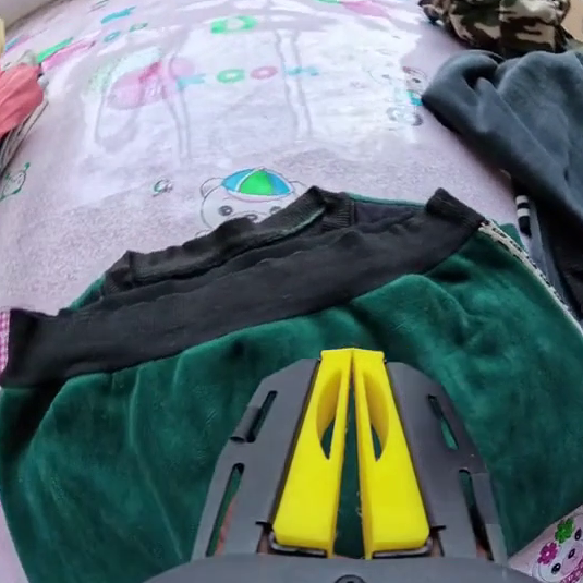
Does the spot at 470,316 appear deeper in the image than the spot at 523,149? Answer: no
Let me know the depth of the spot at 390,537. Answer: 49 mm
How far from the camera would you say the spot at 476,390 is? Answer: 184 mm
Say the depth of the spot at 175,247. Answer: 279 mm
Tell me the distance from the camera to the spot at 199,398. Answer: 190 mm
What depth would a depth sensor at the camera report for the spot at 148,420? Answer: 185 mm
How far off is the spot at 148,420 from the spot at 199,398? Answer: 40 mm
